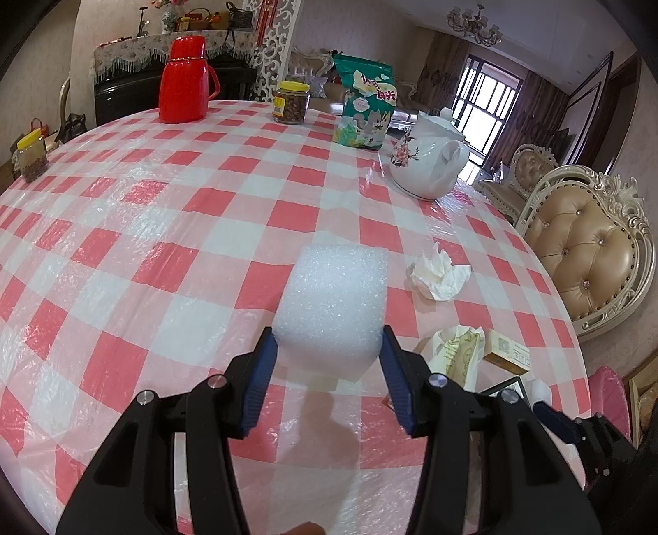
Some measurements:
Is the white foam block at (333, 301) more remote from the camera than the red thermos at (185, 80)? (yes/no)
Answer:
No
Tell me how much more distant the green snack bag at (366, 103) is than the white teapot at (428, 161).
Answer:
Taking the white teapot at (428, 161) as the reference, the green snack bag at (366, 103) is farther away by 9.0 centimetres.
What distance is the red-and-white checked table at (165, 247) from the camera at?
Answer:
The red-and-white checked table at (165, 247) has a depth from the camera of 22.1 centimetres.
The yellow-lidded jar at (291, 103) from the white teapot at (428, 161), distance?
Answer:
distance from the yellow-lidded jar at (291, 103) to the white teapot at (428, 161) is roughly 37.6 centimetres
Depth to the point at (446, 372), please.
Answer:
The distance between the lens and the point at (446, 372) is 16.7 centimetres.
